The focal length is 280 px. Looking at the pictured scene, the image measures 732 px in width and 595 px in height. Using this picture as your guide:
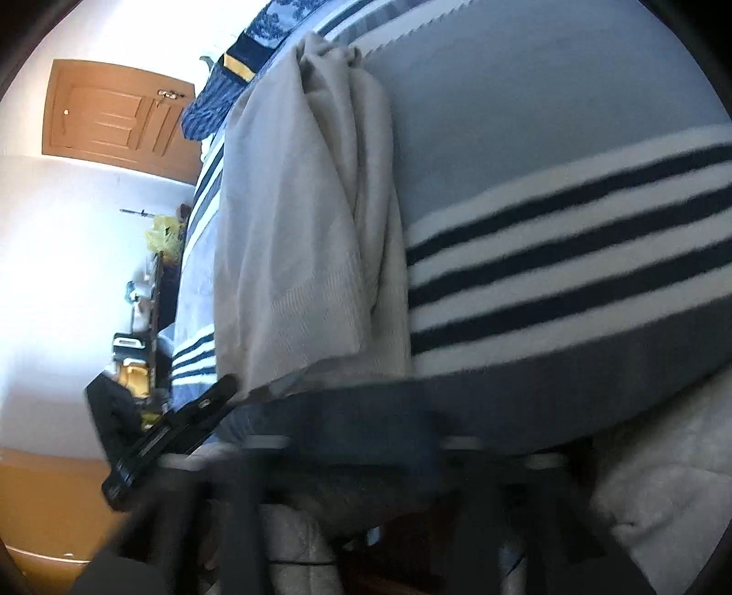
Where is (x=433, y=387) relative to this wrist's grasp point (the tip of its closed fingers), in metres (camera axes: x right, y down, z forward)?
(0.037, 0.003, 0.012)

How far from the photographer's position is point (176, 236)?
1.43 m

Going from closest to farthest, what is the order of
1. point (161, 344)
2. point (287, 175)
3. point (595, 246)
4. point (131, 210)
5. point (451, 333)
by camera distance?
point (595, 246) < point (451, 333) < point (287, 175) < point (161, 344) < point (131, 210)

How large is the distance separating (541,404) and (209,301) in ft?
1.44

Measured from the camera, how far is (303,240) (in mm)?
171

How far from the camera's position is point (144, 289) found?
1403 mm

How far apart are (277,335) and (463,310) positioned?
116 mm

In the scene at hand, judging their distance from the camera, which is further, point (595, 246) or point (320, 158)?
point (320, 158)

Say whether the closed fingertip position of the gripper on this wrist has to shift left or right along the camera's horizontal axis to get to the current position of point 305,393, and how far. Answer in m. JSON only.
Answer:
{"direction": "left", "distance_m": 0.043}

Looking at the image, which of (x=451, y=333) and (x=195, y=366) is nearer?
(x=451, y=333)

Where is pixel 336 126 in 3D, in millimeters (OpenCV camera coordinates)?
(-18, -139, 175)

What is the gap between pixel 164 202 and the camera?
76.97 inches

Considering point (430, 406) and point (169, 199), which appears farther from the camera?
point (169, 199)

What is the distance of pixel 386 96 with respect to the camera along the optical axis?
0.593ft

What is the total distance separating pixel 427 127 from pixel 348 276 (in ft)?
0.37

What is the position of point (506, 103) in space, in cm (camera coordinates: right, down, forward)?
(8.6, -12.4, 11.4)

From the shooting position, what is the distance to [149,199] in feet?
6.00

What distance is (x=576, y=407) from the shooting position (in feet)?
0.29

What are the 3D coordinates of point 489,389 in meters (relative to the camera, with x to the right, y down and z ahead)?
(0.061, 0.036, 0.120)

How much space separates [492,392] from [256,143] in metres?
0.28

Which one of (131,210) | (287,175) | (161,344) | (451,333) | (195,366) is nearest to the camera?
(451,333)

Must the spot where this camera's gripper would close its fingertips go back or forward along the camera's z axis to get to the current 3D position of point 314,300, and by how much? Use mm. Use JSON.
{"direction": "forward", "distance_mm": 37}

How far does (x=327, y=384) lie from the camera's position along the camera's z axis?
191mm

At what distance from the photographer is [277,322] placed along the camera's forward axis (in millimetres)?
178

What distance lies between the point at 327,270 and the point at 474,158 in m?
0.11

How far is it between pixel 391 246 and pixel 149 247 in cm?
192.7

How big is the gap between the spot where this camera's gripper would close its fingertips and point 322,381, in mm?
70
